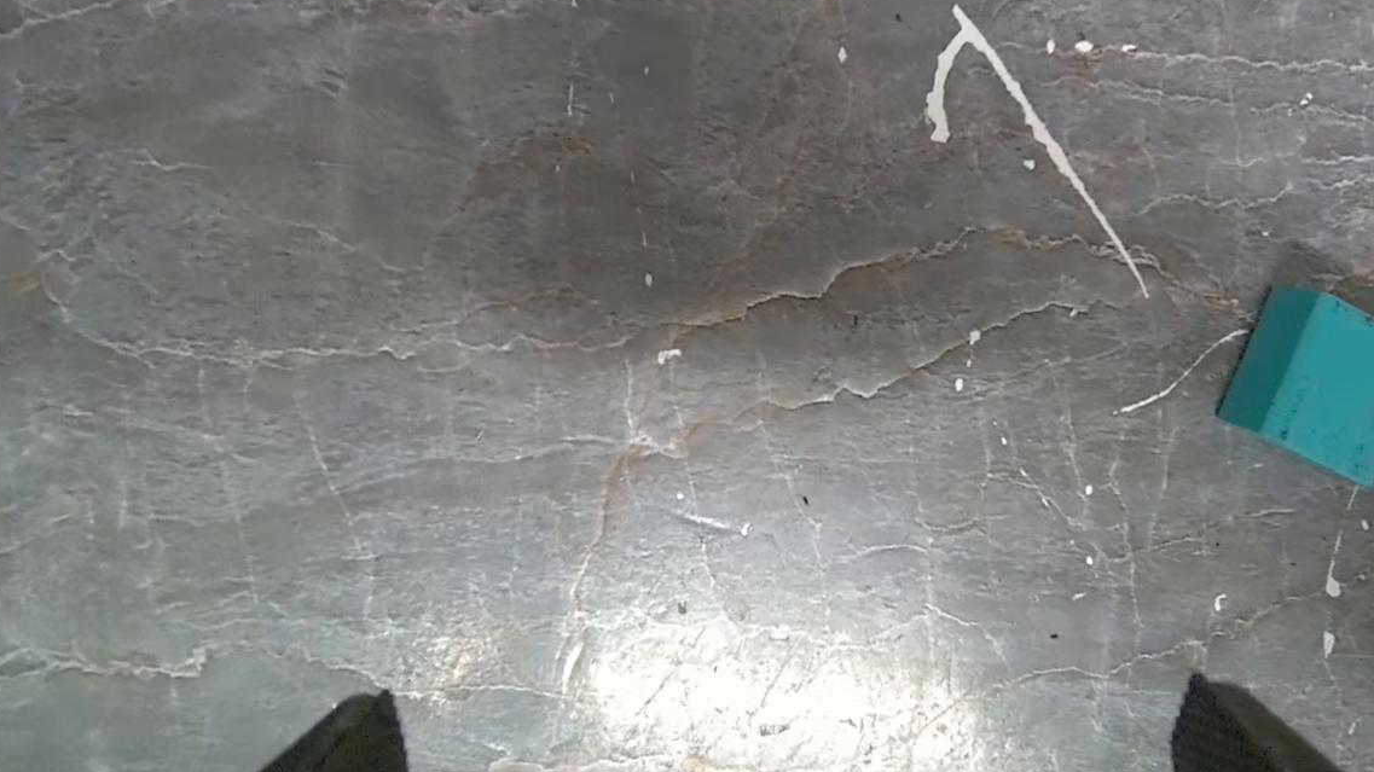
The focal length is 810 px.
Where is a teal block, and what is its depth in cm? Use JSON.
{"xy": [1323, 388], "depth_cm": 16.5}
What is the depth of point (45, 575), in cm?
14.8
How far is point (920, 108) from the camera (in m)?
0.164
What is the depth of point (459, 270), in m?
0.154
